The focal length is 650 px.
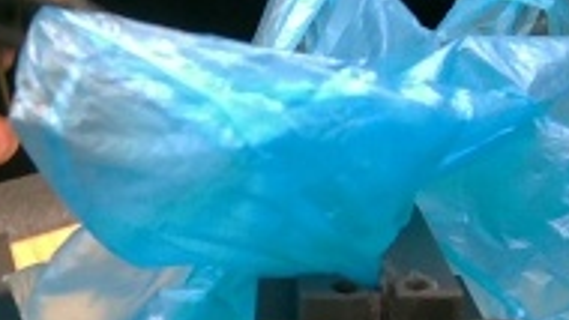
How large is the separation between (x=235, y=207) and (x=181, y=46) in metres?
0.023

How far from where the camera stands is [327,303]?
80 millimetres

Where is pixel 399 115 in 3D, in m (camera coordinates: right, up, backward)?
(0.015, 0.006, -0.085)

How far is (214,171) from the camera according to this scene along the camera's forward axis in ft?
0.276

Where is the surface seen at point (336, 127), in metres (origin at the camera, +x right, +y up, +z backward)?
(0.007, 0.004, -0.084)

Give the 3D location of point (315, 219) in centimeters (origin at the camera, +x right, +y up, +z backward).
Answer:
(0.4, -0.8, -8.8)

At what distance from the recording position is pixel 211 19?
1.368 m

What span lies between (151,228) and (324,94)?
0.097ft

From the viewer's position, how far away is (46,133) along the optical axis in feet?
0.279

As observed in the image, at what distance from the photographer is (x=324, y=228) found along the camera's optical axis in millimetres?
88

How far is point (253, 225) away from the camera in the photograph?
0.287 ft

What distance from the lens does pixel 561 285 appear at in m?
0.144

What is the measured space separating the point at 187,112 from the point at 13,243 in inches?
19.73

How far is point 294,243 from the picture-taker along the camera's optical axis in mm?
89

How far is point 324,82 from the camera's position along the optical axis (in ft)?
0.278
